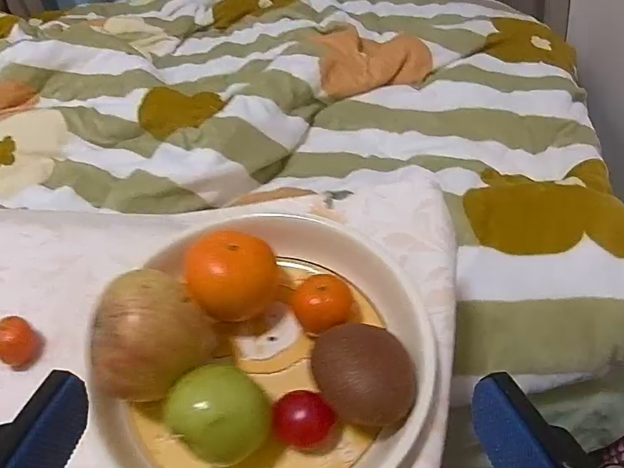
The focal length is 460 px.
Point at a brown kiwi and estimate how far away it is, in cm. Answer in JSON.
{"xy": [364, 374], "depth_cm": 20.8}
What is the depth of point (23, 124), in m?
0.785
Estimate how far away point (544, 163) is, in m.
0.582
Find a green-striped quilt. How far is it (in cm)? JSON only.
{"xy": [276, 110], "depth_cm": 68.3}
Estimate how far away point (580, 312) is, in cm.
36.7
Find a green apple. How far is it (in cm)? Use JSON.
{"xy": [216, 414], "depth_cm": 20.2}
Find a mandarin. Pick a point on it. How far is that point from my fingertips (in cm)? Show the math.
Where the fingertips would meet: pixel (279, 374), depth ~ 12.9 cm
Mandarin: pixel (322, 303), depth ~ 25.3 cm
Forward = object depth - fingertip depth = 25.3 - 12.9 = 12.4 cm
Right of the fingertips ~ 2.5 cm
Down from the fingertips ~ -0.6 cm
Total distance = sqrt(forward**2 + right**2 + down**2) = sqrt(12.4**2 + 2.5**2 + (-0.6)**2) = 12.7 cm
